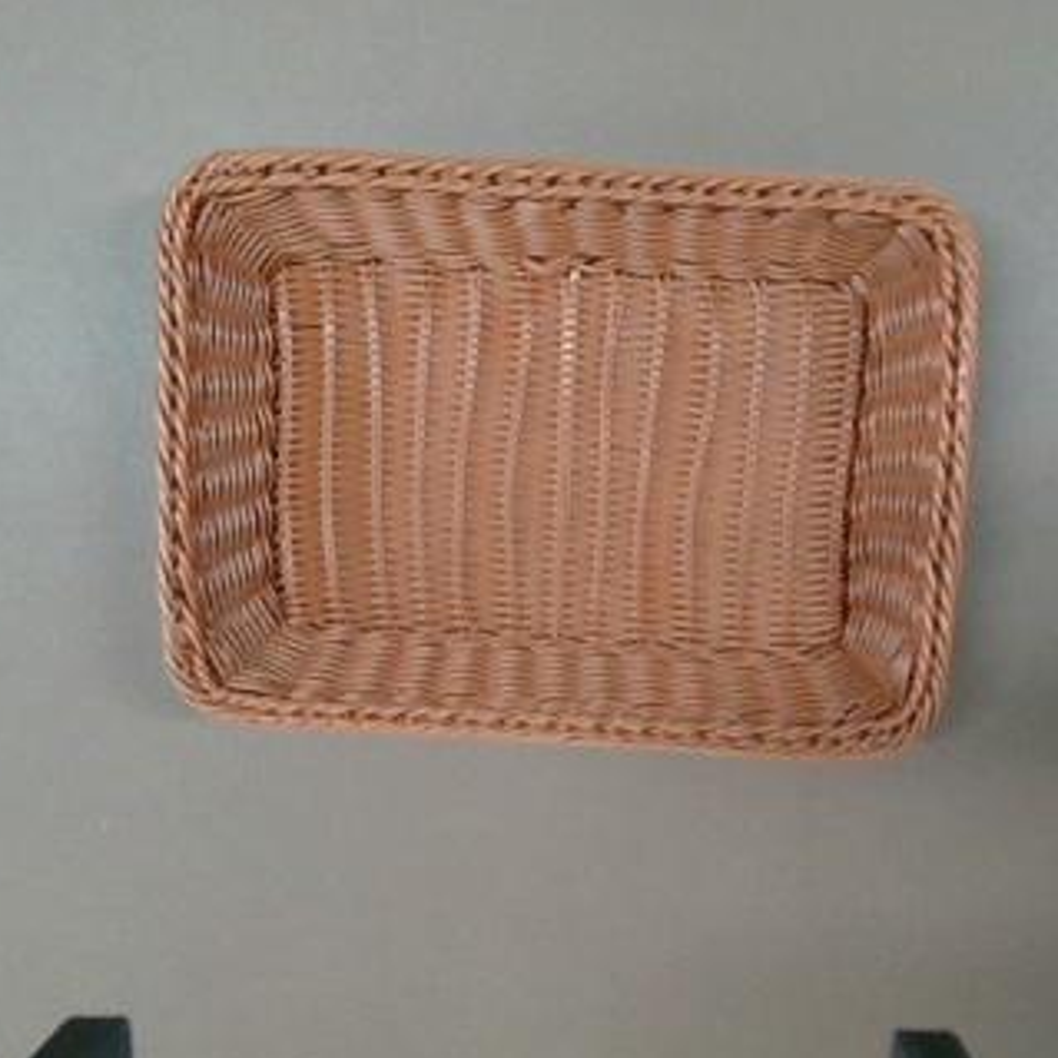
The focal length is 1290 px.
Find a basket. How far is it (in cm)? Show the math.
Location: (578, 452)
Edge pixels: (159, 428), (967, 475)
Apparent size = sqrt((967 - 159)**2 + (475 - 428)**2) = 809 px
Real size ~ 34.6 cm
Depth = focal length * real size / apparent size = 1290 * 34.6 / 809 = 55.2 cm
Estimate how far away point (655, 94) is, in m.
0.584
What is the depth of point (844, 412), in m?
0.601
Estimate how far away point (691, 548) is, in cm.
61.3
